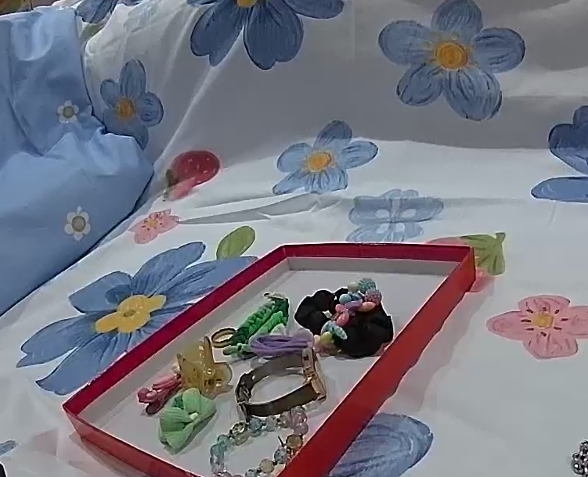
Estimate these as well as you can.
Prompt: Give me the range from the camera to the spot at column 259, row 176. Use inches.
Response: 28.0 inches

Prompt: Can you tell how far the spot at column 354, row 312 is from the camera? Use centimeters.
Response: 34.5 centimeters

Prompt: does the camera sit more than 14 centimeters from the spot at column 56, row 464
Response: yes

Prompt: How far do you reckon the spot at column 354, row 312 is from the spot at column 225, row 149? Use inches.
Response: 19.4 inches

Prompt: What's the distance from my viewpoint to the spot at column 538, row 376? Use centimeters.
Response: 25.1 centimeters

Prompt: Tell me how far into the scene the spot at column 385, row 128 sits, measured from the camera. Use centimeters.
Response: 63.9 centimeters

